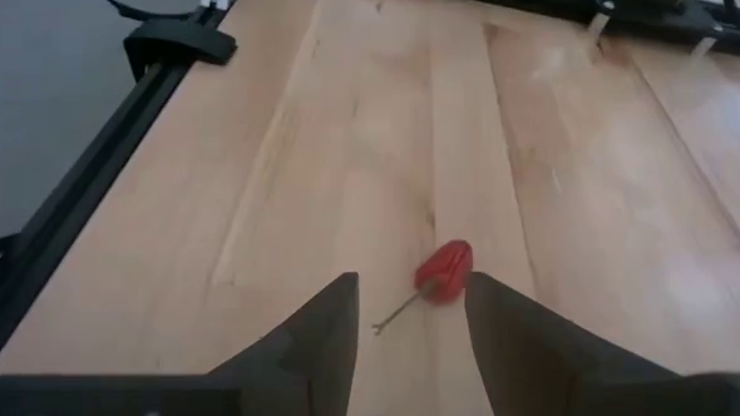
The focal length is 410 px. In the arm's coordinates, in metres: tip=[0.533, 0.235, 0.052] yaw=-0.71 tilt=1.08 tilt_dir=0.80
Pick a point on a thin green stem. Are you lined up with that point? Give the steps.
Thin green stem: pixel (425, 288)
Where the gripper would land if lowered straight down: (388, 364)
Offset right in the picture ≈ 0.016 m
Offset up in the picture ≈ 0.032 m
Picture right, in the arm's axes = (cos(yaw), sin(yaw)) = (cos(-0.71), sin(-0.71)) = (0.758, -0.652)
Picture up, in the arm's axes = (-sin(yaw), cos(yaw)) = (0.652, 0.758)
Move = offset right · picture right + offset up · picture up = 0.016 · (0.758, -0.652) + 0.032 · (0.652, 0.758) = (0.033, 0.014) m
Goal = tip + move = (0.533, 0.235) + (0.033, 0.014) = (0.566, 0.249) m
Length of the move = √(0.033² + 0.014²) = 0.036 m
Lined up (within 0.02 m)? 0.036 ≥ 0.02, so no
